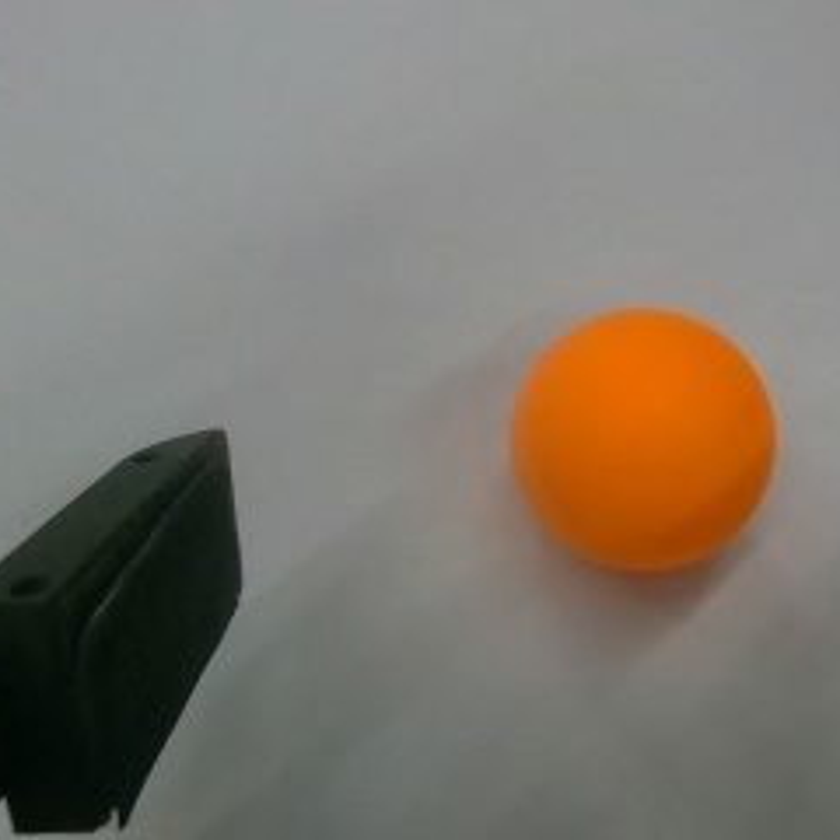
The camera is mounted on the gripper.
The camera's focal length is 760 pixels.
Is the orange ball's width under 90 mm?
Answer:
Yes
